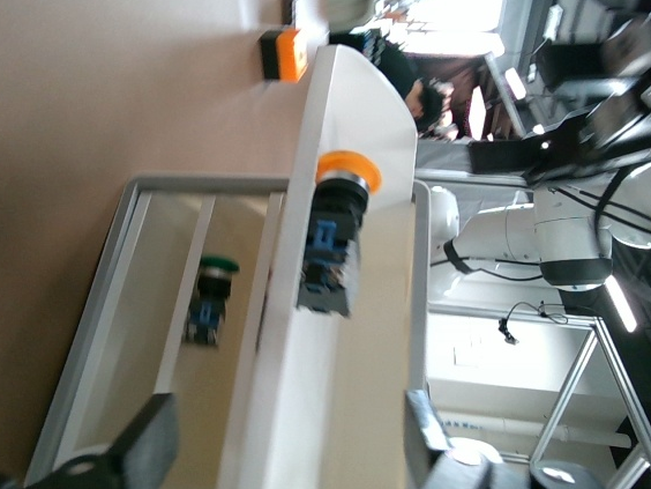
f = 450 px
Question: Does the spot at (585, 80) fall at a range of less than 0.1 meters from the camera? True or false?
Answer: False.

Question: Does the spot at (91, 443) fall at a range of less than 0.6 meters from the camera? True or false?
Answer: True.

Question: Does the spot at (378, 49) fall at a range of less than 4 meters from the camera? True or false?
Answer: True.

